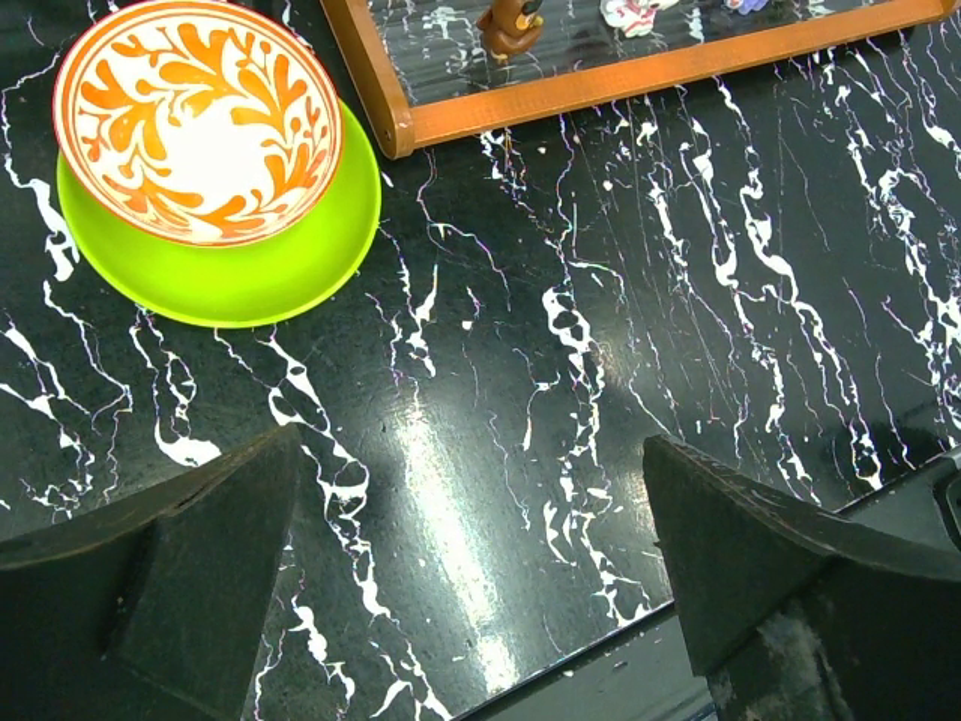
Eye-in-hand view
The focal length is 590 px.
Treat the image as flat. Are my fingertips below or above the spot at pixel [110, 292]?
below
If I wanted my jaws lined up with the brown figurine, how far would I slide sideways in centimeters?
1.6 centimetres to the right
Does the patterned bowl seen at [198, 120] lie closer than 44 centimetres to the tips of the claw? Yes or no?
yes
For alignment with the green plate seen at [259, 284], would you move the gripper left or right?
left
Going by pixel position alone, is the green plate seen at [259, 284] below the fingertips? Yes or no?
no
